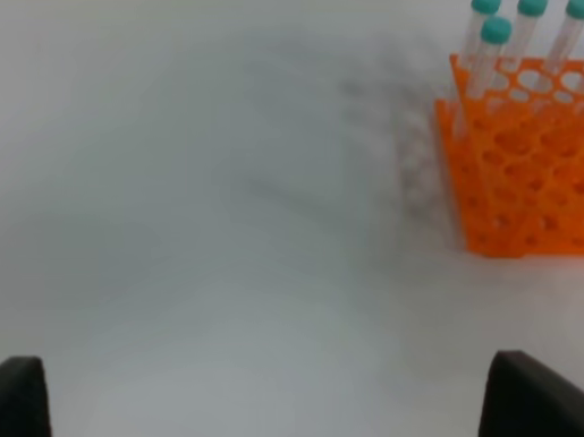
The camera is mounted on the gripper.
Measured from the fingertips, the rack located at column 527, row 162 is 44.8 cm away.
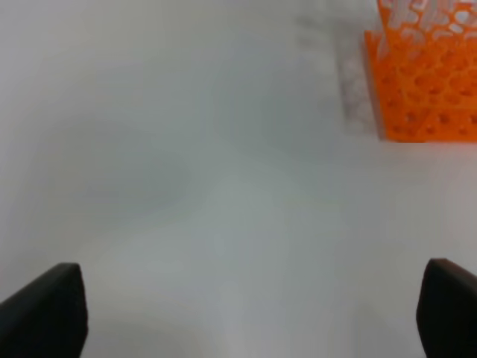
Measured from the fingertips, the rack located at column 425, row 83 is 40.6 cm away.
